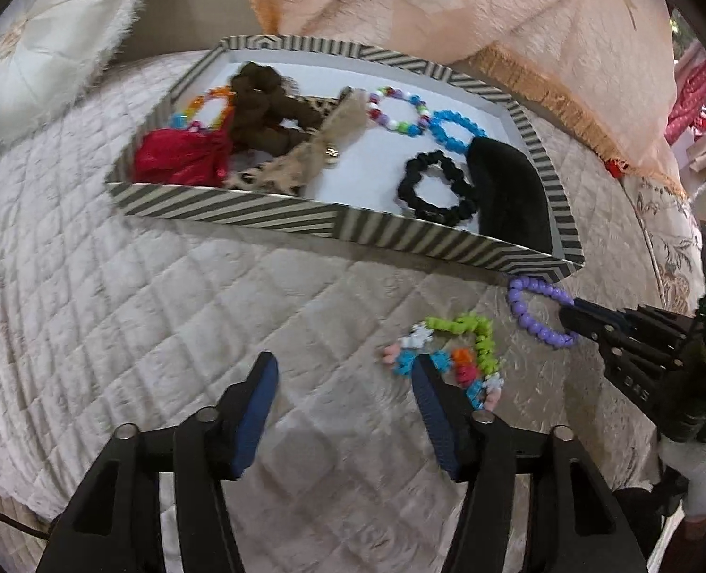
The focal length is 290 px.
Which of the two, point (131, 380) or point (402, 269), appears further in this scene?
point (402, 269)

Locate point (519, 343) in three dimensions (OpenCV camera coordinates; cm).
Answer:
(11.1, 3.7, 16.9)

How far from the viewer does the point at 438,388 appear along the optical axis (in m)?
0.091

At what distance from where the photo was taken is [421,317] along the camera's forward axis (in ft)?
0.535

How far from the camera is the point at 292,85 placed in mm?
222

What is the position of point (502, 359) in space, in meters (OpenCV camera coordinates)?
(0.094, 0.045, 0.162)

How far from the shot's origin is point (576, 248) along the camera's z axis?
17.1 centimetres

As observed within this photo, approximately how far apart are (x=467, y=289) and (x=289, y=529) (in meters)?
0.173

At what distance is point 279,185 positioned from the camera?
148 millimetres

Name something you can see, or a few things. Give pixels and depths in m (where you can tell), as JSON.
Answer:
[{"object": "striped box", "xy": [234, 211], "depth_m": 0.147}, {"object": "multicoloured bracelet", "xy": [461, 355]}, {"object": "white round cushion", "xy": [40, 53]}, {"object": "fringe", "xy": [548, 91], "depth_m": 0.284}]

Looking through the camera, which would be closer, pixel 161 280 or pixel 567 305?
pixel 161 280

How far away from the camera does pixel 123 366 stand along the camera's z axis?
0.118 meters

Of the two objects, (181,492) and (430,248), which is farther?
(430,248)

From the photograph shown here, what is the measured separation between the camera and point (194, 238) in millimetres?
156

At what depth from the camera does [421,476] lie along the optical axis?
0.126 meters

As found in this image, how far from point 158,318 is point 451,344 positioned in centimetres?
16.6

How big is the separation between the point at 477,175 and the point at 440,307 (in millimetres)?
115
